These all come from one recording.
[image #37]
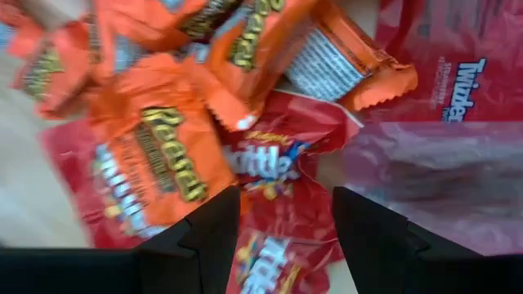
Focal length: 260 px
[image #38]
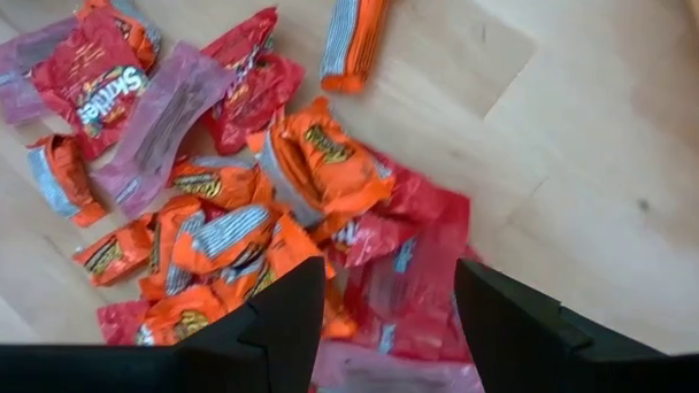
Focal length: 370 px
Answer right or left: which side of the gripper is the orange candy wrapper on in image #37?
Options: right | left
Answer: left
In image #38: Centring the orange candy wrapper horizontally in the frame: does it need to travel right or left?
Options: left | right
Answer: right
